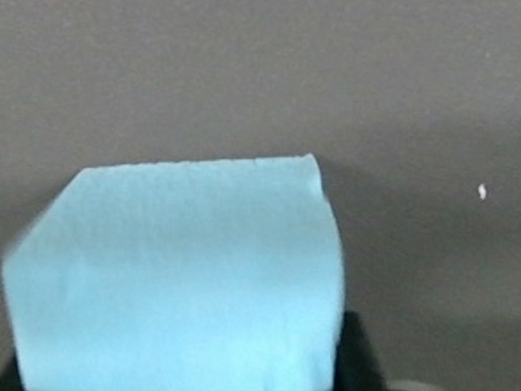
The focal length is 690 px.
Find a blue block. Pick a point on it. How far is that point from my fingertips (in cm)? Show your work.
Where the fingertips would meet: pixel (200, 374), depth ≈ 16.4 cm
Blue block: pixel (173, 289), depth ≈ 11.6 cm
Ahead = object depth - fingertip depth = 11.6 - 16.4 = -4.8 cm
Right of the fingertips ≈ -0.2 cm
Down from the fingertips ≈ -3.3 cm
Distance = √(ahead² + right² + down²) = √((-4.8)² + (-0.2)² + (-3.3)²) = 5.8 cm
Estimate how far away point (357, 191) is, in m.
0.17
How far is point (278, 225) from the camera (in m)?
0.13
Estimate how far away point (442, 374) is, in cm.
17.6
